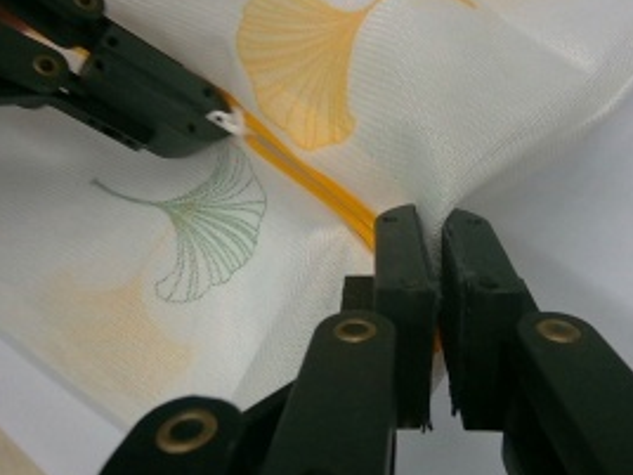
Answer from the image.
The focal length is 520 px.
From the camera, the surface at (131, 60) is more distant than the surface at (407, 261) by 5.5 centimeters.
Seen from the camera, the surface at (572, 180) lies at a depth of 15.5 centimeters.
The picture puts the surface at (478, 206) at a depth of 14.7 centimeters.
